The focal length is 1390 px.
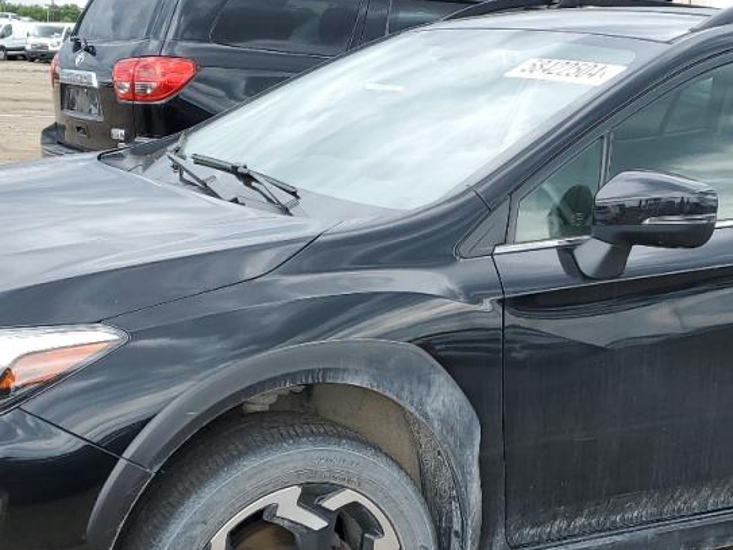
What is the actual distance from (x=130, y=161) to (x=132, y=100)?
14.8 ft

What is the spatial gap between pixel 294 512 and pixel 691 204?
3.71ft

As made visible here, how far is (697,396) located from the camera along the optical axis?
11.3 feet

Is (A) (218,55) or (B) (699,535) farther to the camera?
(A) (218,55)

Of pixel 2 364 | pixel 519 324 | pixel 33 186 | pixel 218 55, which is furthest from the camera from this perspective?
pixel 218 55

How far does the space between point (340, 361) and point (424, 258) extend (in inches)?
13.4

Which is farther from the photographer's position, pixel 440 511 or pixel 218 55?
pixel 218 55

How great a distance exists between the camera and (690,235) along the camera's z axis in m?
3.16

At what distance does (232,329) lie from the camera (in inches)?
113

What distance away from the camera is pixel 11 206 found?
11.6 feet

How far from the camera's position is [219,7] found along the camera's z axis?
29.4ft

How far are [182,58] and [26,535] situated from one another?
637 cm

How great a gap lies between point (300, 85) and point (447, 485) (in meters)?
1.72

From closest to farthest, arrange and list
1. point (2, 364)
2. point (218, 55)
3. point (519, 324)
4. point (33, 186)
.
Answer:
point (2, 364) < point (519, 324) < point (33, 186) < point (218, 55)

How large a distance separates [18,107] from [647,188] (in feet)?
80.3

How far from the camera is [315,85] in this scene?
172 inches

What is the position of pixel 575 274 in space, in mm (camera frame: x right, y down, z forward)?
(492, -1, 3252)

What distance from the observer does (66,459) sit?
266cm

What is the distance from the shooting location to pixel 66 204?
3571mm

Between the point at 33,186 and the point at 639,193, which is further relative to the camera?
the point at 33,186

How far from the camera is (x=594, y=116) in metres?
3.40

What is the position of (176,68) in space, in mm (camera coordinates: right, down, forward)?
(-1156, -1252, 8685)

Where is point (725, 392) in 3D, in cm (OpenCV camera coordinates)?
(92, 30, 349)
